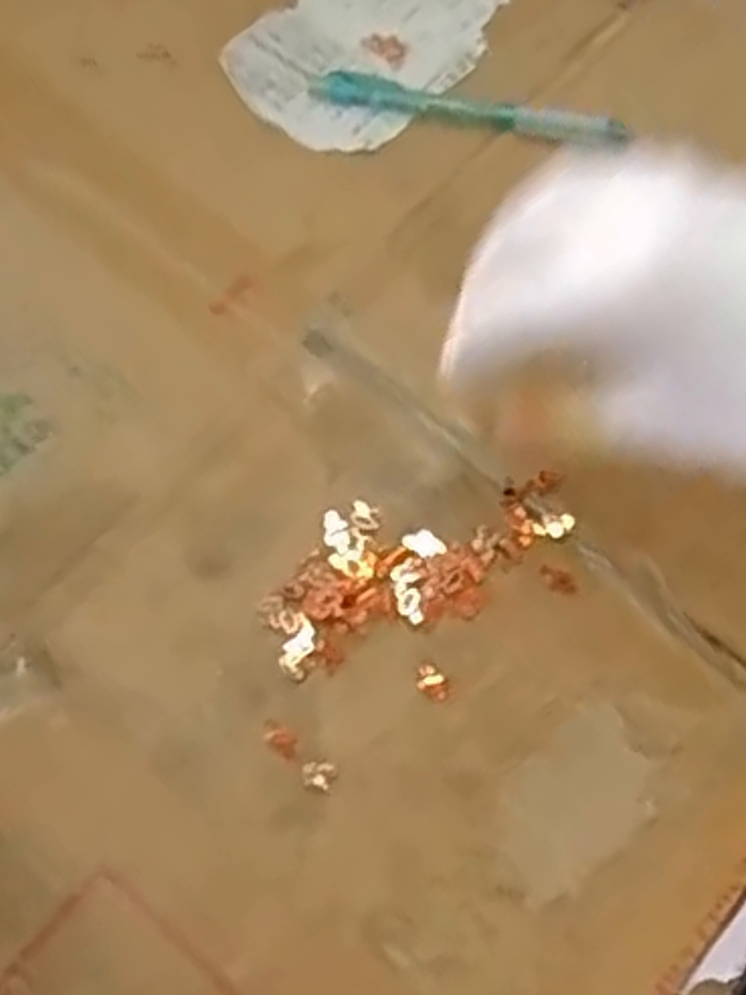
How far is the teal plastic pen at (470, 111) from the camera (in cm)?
50.1
